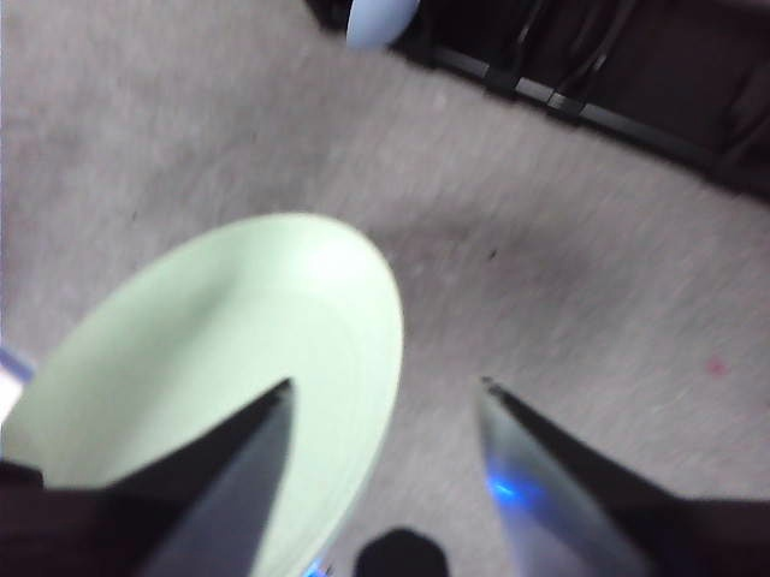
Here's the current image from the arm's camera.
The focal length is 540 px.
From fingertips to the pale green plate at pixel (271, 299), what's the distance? Something like 0.168 meters.
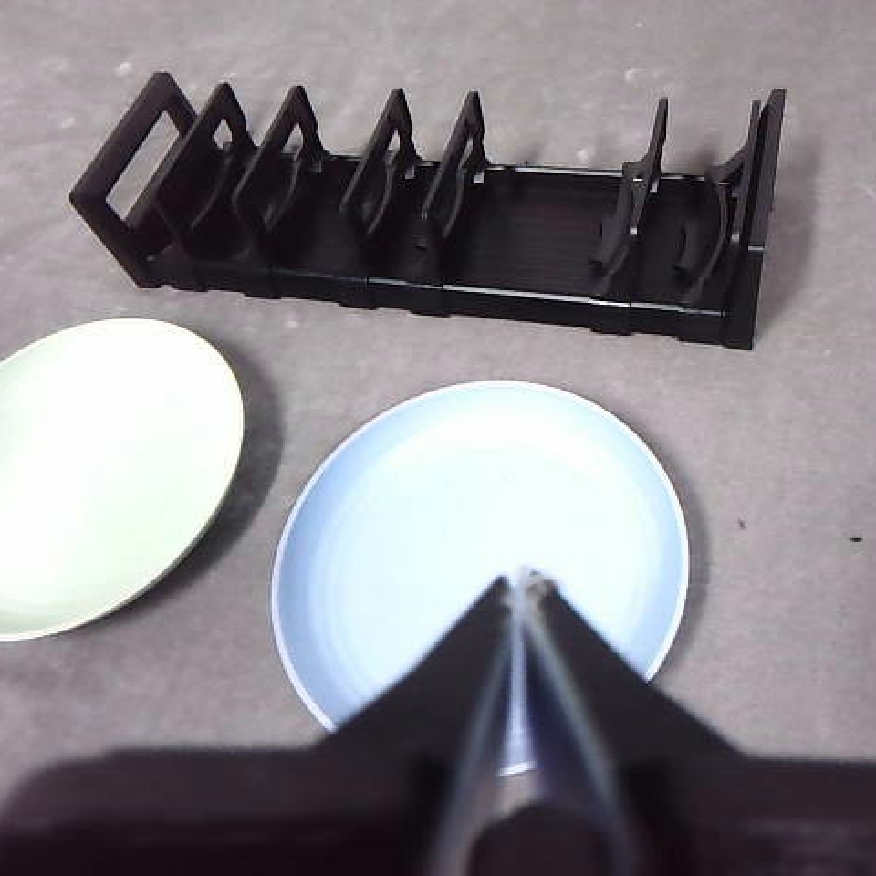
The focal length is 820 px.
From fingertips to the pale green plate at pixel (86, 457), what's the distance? Something like 0.434 meters.
